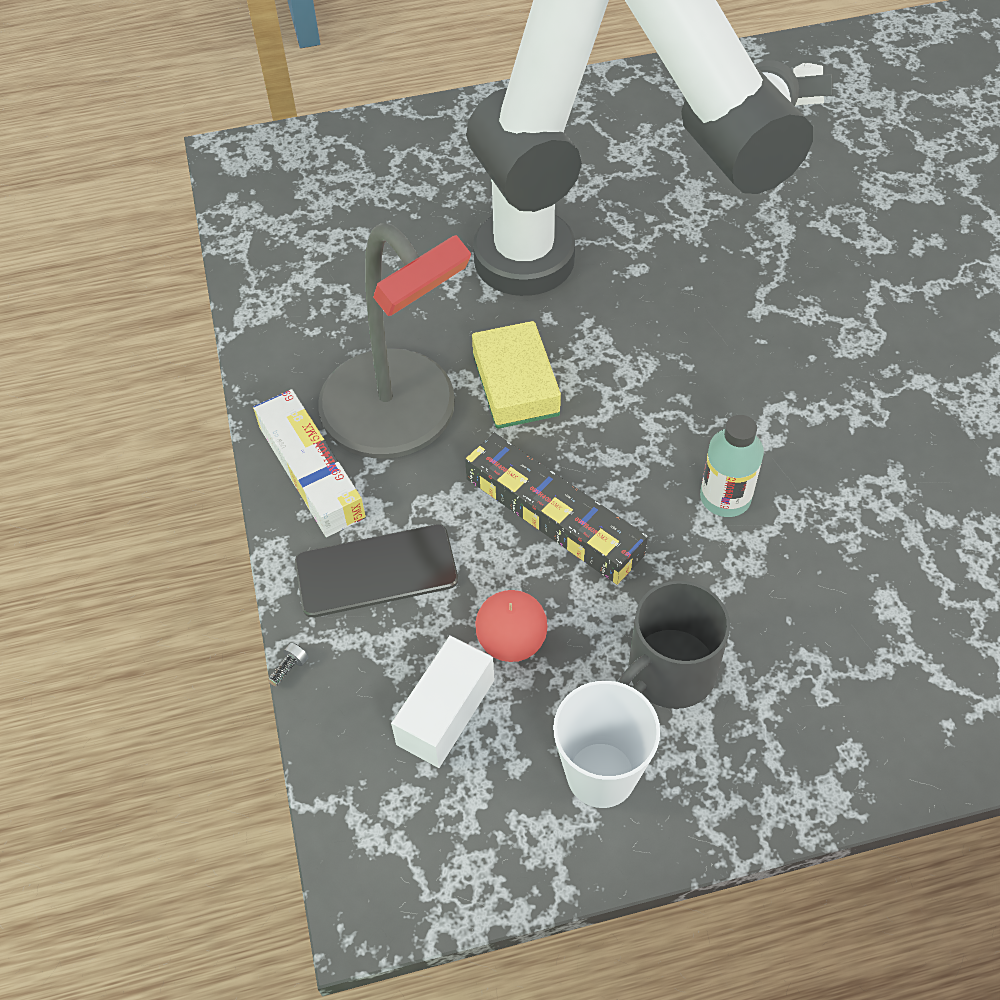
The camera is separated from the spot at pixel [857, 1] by 3.13 meters.
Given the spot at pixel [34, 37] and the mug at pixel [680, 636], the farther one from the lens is the spot at pixel [34, 37].
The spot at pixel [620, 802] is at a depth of 1.07 meters.
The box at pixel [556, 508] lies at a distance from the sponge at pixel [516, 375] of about 0.18 meters.
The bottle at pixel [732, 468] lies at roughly 1.18 meters from the camera.
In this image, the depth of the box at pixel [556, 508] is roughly 1.21 meters.
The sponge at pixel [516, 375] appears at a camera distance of 1.31 meters.
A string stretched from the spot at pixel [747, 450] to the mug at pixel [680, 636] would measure 0.19 meters.
